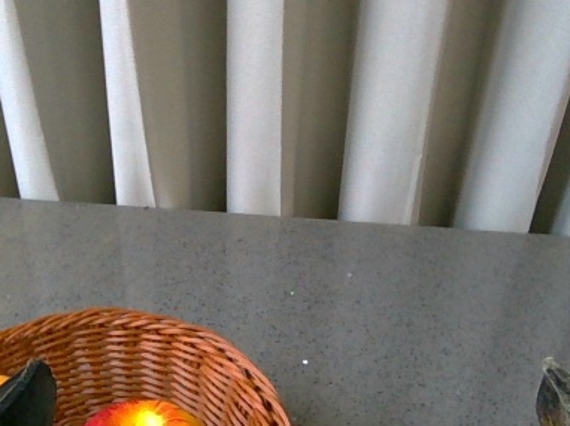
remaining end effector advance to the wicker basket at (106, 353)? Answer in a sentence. In the gripper's forward direction, the gap from the tips to the wicker basket measures 24.1 centimeters.
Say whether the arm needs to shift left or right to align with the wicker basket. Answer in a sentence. To grasp the wicker basket, the jaws have to slide left.
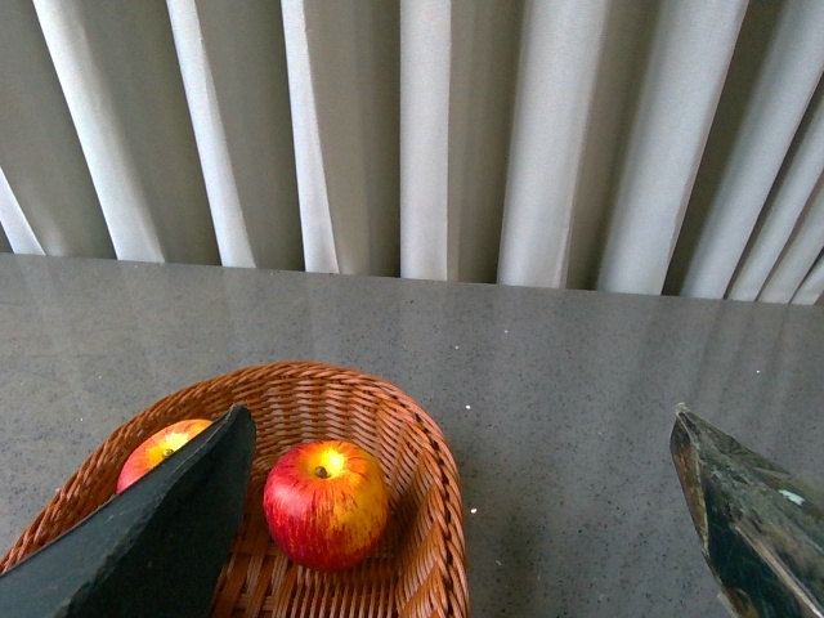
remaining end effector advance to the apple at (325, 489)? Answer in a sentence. In the gripper's forward direction, the gap from the tips to the apple at (325, 489) measures 12.2 centimeters.
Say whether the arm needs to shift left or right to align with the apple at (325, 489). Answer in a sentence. To grasp the apple at (325, 489), the jaws have to slide left.
